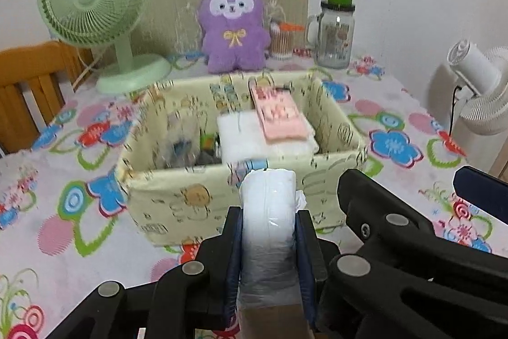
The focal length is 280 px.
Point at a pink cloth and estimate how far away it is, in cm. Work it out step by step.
Position in the image: (280, 118)
Opposite edges: (258, 118), (297, 106)
Span in the image = sqrt((297 - 258)**2 + (118 - 106)**2) = 41 px
Physical span ~ 4.1 cm
Depth = focal length * physical span / span in the image = 280 * 4.1 / 41 = 28.0 cm
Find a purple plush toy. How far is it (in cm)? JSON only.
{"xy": [233, 23], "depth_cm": 50.7}
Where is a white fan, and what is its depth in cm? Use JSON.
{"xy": [488, 91], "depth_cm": 57.8}
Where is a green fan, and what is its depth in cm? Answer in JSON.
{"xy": [96, 1], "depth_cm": 33.7}
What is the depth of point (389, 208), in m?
0.084
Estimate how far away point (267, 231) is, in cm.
10.3
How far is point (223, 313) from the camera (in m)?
0.061
